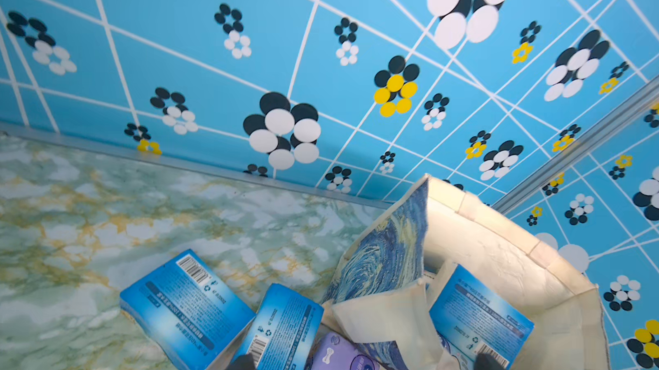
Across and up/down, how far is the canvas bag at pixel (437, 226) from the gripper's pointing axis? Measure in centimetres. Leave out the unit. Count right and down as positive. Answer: 12.2, 12.3
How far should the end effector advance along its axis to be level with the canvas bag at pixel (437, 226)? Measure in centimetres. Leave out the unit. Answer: 31.1
